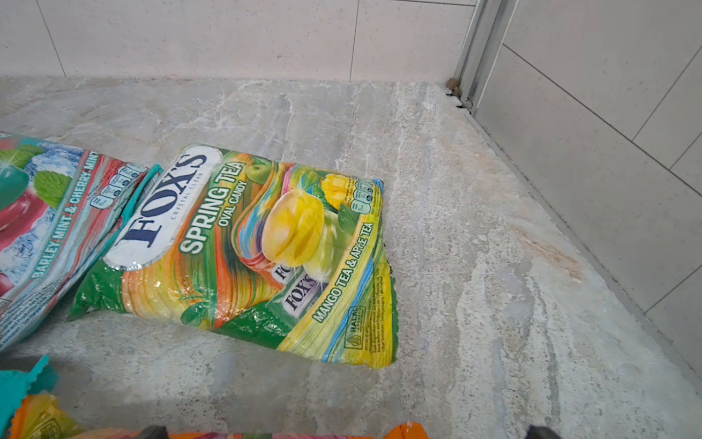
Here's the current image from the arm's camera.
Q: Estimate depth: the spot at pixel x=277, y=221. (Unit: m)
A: Roughly 0.204 metres.
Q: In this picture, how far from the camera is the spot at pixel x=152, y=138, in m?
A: It's roughly 0.298 metres from the lens.
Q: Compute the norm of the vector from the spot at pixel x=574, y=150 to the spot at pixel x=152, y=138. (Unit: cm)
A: They're about 37.9 centimetres apart.
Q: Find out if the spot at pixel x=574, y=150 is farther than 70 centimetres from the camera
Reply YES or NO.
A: NO.
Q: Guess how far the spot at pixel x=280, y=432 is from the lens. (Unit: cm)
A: Approximately 15.8 centimetres.
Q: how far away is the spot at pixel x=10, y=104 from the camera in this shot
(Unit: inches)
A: 12.1 inches.
